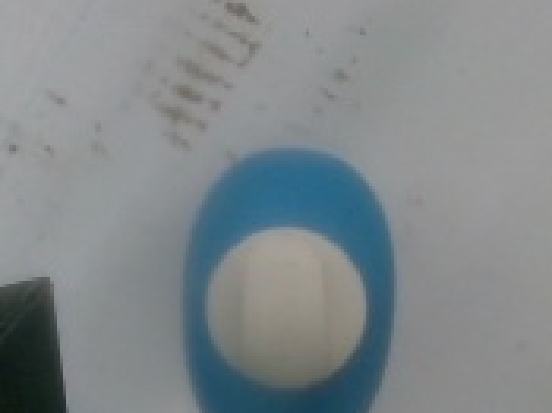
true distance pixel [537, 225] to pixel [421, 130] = 7.1 cm
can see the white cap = yes
